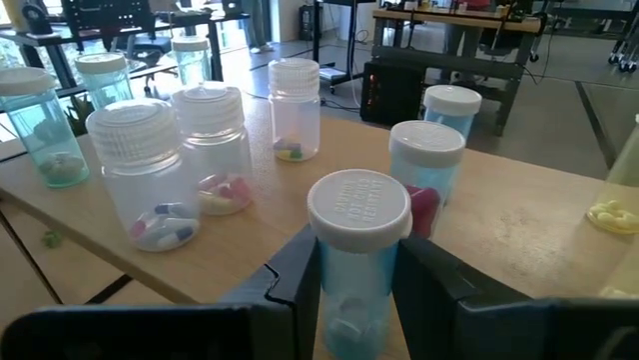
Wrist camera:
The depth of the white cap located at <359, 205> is 8.4 cm.
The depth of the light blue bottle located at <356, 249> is 8.1 cm.
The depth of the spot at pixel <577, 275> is 14.2 cm.
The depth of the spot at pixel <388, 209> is 8.3 cm.
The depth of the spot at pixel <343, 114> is 290.8 cm.
